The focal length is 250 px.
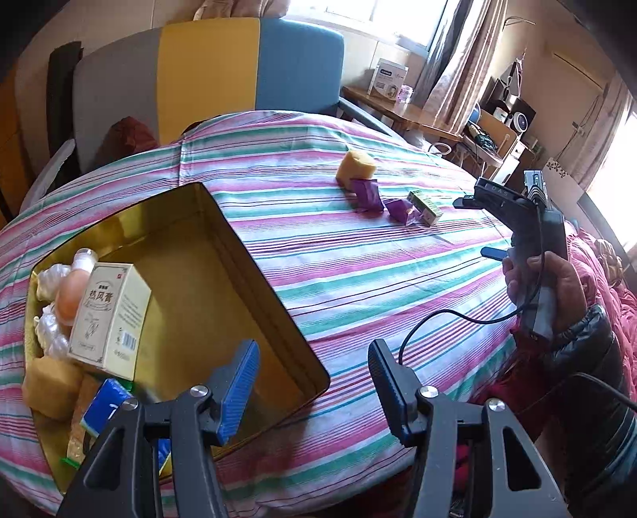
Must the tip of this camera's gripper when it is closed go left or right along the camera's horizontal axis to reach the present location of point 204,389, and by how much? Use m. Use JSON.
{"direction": "left", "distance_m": 0.039}

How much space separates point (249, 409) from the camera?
19.0 centimetres

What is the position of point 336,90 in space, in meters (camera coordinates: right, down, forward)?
(0.101, -0.810, 0.828)

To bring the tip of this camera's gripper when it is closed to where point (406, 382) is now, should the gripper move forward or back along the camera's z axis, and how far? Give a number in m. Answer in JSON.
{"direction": "back", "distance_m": 0.048}

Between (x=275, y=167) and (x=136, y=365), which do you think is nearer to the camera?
(x=136, y=365)

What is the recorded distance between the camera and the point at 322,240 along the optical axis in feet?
1.06

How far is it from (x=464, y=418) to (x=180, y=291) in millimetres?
266

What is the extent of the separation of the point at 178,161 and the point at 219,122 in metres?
0.15

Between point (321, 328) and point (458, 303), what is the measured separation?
212mm

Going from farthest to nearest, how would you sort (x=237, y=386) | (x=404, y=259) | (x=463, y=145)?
(x=463, y=145), (x=404, y=259), (x=237, y=386)

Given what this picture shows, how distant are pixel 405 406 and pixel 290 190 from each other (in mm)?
364

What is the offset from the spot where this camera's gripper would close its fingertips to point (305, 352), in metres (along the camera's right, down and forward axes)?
(-0.006, 0.023, 0.054)

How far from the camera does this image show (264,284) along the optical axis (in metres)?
0.20

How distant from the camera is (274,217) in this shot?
33.1 centimetres

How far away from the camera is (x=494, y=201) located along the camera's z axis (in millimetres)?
219

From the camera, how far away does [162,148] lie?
0.37 metres

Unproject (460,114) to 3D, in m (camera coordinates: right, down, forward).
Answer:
(1.025, -1.135, 1.183)

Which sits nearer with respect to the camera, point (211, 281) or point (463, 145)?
point (211, 281)

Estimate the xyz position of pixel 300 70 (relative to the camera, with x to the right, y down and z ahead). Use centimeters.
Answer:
(-4.8, -82.3, 71.2)

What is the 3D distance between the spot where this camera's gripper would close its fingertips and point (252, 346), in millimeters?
36

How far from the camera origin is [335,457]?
0.17 metres

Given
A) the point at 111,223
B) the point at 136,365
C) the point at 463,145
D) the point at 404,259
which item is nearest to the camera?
the point at 136,365

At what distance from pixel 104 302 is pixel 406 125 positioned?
1.13 m

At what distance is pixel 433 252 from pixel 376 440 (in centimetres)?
29.8

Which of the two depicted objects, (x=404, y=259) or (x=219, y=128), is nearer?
(x=404, y=259)

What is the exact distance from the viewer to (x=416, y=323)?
27.3 centimetres

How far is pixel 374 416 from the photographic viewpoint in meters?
0.20
